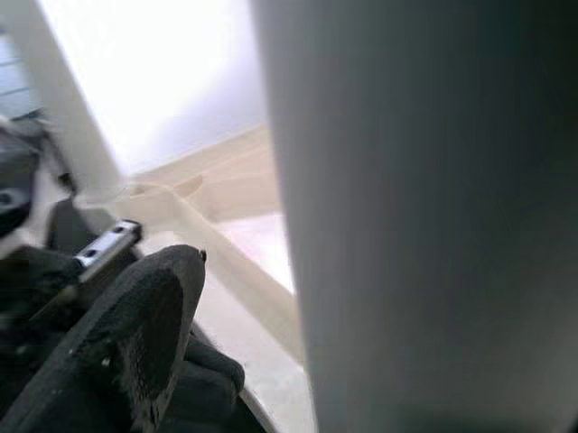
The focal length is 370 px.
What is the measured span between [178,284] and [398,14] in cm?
6.6

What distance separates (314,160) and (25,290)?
0.421ft

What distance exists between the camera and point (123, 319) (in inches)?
2.51

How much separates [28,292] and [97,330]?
3.67 inches

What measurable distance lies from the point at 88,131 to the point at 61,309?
257 millimetres

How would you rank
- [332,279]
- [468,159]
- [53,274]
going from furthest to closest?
[53,274] → [332,279] → [468,159]

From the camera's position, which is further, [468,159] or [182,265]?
[182,265]

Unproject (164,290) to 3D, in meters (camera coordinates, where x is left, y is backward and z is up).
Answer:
(0.026, -0.076, -0.016)

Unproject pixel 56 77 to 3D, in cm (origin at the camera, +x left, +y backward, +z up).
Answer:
(20.3, -31.4, 11.9)

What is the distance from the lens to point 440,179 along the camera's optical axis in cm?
4.6

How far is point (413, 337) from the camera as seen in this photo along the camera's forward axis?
0.061 meters

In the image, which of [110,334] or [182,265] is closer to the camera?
[110,334]

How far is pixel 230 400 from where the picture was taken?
0.144 metres

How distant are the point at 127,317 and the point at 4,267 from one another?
99 mm

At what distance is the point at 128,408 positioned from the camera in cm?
6.0

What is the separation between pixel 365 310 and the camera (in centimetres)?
6.3

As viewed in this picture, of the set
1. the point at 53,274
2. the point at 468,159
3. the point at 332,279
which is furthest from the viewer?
the point at 53,274

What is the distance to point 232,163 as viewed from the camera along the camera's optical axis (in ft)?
1.181

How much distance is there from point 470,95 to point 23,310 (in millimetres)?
151

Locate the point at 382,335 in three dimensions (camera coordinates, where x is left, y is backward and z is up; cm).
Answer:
(-1.6, -6.4, -2.1)

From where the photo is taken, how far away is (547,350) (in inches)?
2.20

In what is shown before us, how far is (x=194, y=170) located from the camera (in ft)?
1.162
